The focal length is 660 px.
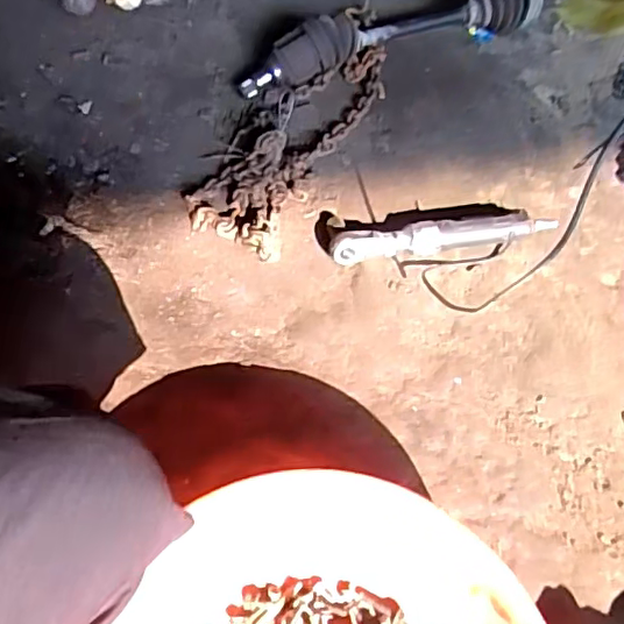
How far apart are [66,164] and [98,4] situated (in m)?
0.342

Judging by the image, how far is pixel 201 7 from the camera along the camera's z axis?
1.082m

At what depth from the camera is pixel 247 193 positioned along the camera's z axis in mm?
872

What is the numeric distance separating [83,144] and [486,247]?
574 millimetres

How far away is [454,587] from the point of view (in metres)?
0.558

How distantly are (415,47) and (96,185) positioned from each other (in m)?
0.529

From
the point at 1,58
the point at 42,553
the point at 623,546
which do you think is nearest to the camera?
the point at 42,553

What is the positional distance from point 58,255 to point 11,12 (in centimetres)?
51.7

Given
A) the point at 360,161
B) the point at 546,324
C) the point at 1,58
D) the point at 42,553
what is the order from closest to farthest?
the point at 42,553 → the point at 546,324 → the point at 360,161 → the point at 1,58

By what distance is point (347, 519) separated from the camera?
0.576m

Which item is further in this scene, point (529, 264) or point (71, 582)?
point (529, 264)

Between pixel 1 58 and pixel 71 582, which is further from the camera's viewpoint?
pixel 1 58

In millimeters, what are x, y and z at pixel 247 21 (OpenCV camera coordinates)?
(-106, -477, 1085)

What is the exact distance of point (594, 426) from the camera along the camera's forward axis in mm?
721

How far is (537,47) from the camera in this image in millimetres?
1068

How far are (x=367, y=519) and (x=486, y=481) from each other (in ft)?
0.573

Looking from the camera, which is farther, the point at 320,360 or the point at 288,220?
the point at 288,220

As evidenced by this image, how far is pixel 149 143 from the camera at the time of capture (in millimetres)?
948

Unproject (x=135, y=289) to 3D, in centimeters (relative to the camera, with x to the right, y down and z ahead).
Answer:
(-21.3, -2.7, 79.9)

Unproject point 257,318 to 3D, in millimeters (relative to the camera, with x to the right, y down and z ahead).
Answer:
(-64, 8, 777)

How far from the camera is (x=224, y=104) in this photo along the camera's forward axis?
0.977 meters

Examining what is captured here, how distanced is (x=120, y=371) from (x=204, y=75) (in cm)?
52.0

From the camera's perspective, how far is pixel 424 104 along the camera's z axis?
985 mm
